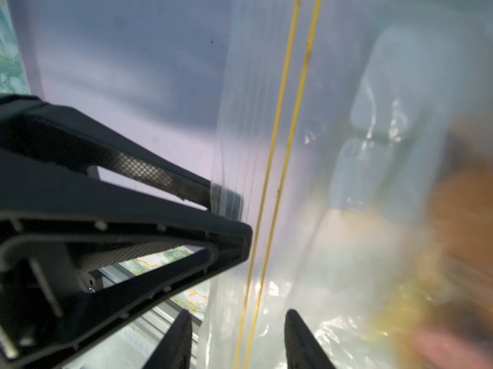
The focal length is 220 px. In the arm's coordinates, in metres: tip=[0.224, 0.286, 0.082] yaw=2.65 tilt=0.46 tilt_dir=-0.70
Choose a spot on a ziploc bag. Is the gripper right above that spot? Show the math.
Ziploc bag: pixel (378, 239)
Spot straight below the gripper: (277, 240)
Error right in the picture ~ 0.055 m
Error up in the picture ~ 0.016 m
Picture right, in the arm's axes = (cos(yaw), sin(yaw)) = (cos(2.65), sin(2.65)) = (-0.882, 0.472)
Picture up, in the arm's axes = (-sin(yaw), cos(yaw)) = (-0.472, -0.882)
Move = error right * picture right + error up * picture up = 0.055 * (-0.882, 0.472) + 0.016 * (-0.472, -0.882) = (-0.056, 0.012) m
Target = tip + move = (0.224, 0.286) + (-0.056, 0.012) = (0.168, 0.298) m
Length of the move = sqrt((-0.056)**2 + 0.012**2) = 0.057 m
Lined up (within 0.02 m)? 0.057 >= 0.02, so no
